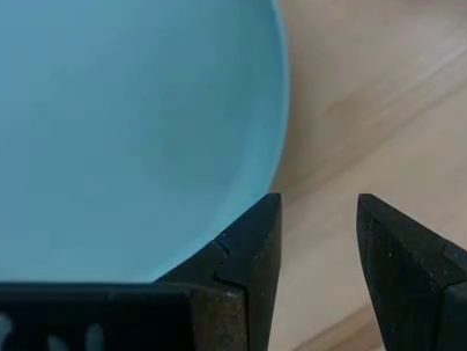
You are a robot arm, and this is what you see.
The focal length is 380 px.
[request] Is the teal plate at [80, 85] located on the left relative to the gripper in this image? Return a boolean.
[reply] True
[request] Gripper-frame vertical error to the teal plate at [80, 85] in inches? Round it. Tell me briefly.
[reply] 1 inch up in the tool frame.
